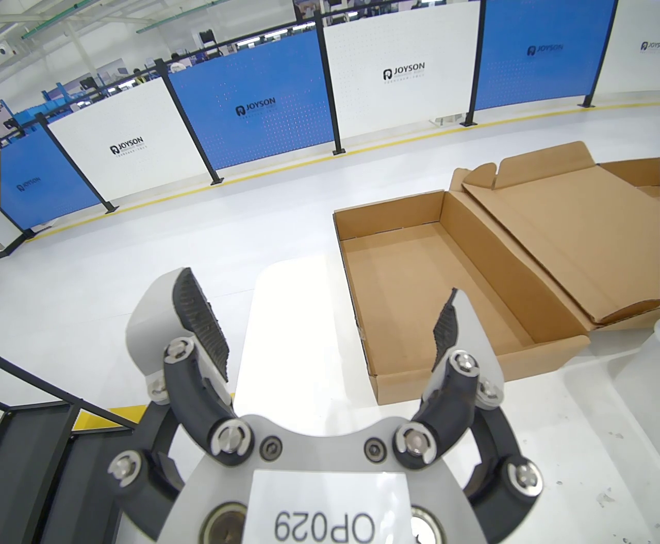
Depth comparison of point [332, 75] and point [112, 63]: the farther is point [112, 63].
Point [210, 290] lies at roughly 5.1 feet from the camera.
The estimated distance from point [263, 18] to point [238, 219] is 9.1 feet.
